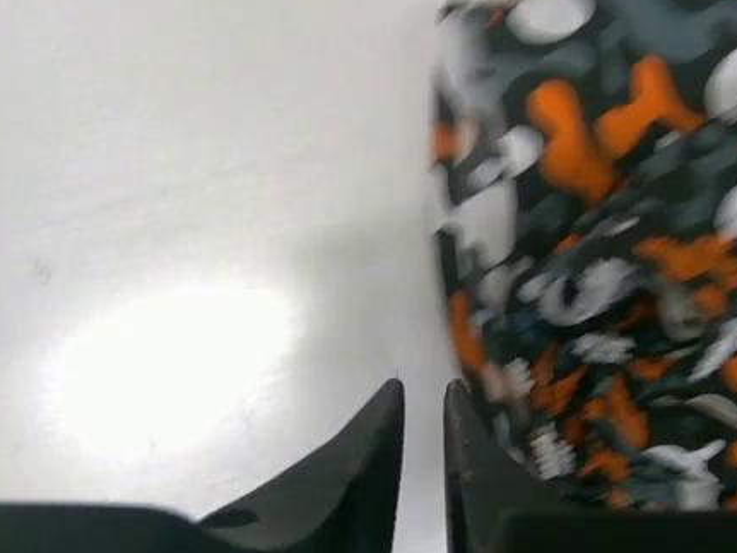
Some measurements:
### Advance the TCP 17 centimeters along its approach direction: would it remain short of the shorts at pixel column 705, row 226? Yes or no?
no

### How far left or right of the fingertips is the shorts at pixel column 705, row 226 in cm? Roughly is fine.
9 centimeters right

